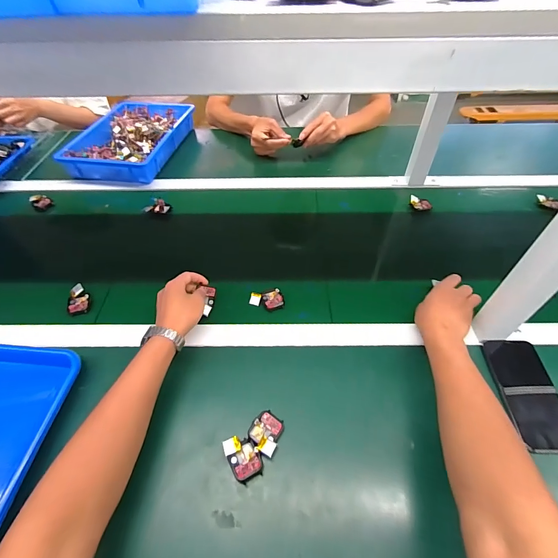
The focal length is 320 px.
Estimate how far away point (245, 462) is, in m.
0.413
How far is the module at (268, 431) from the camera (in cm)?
43.8
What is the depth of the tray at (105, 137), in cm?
93.0
